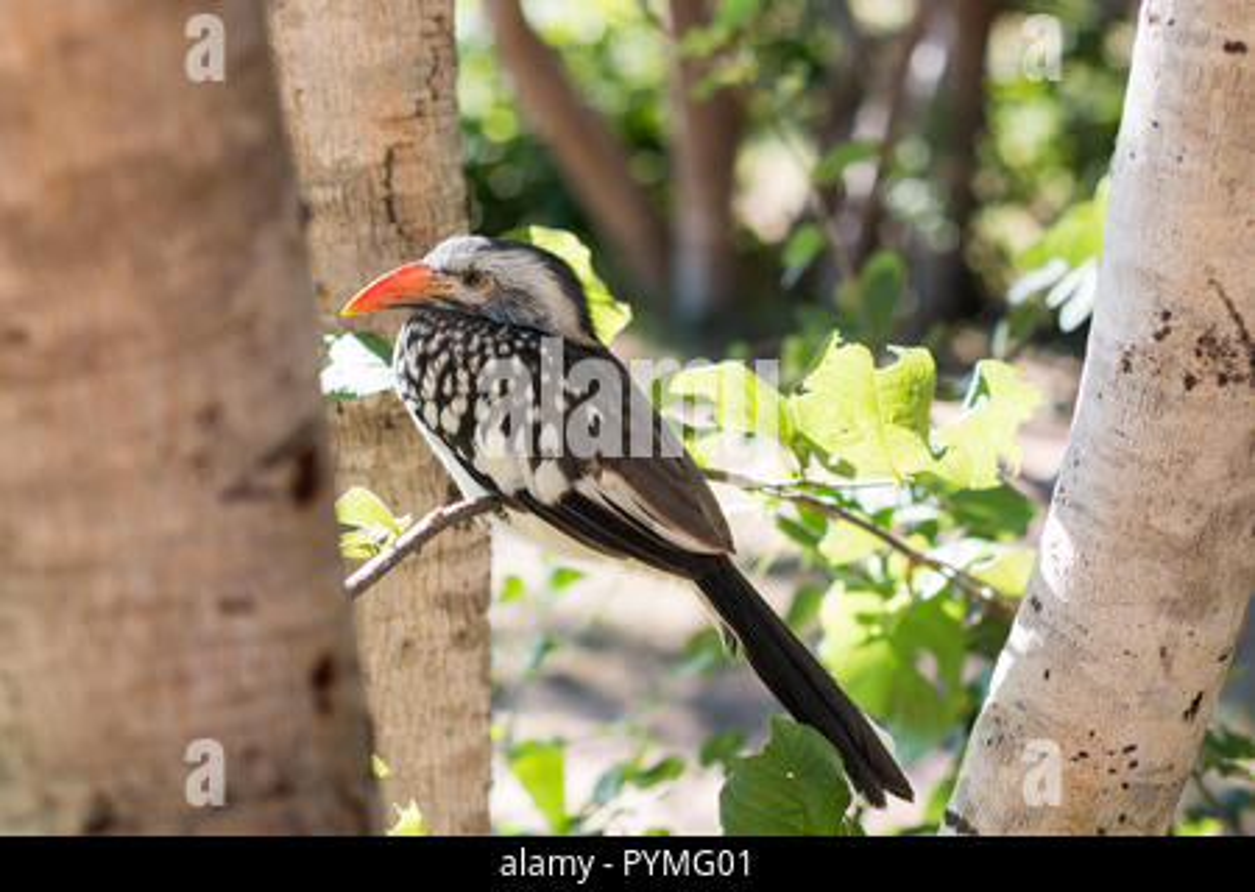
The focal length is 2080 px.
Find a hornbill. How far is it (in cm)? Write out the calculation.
Location: (584, 455)
Endpoints: (405, 266), (907, 795)
Span in the image = √((907 - 405)² + (795 - 266)²) = 729 px
Actual span ≈ 37.0 cm
Depth = focal length · actual span / span in the image = 2080 · 37.0 / 729 = 105.6 cm
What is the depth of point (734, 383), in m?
0.965
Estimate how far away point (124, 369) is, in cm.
66.4
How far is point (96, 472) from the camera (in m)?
0.668
